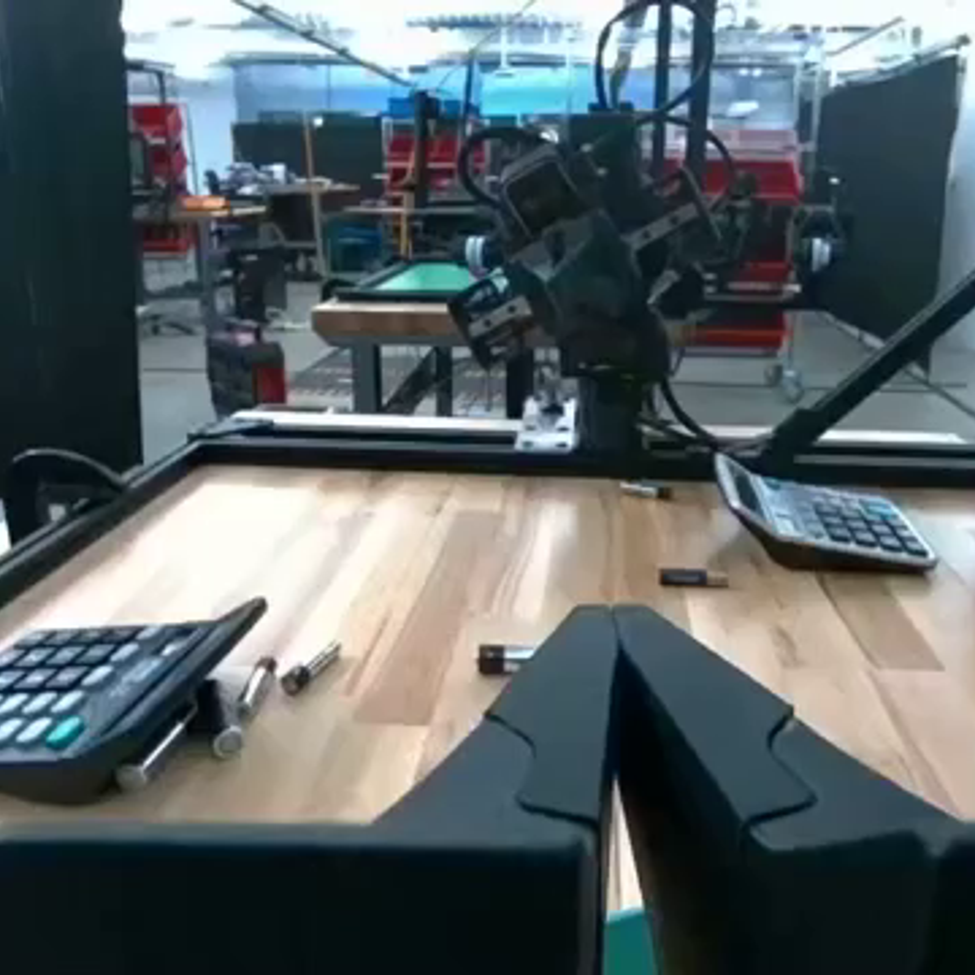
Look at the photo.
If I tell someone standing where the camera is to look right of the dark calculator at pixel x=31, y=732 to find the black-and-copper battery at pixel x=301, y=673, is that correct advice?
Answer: yes
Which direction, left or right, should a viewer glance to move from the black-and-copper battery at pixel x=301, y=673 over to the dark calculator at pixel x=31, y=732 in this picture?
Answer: left
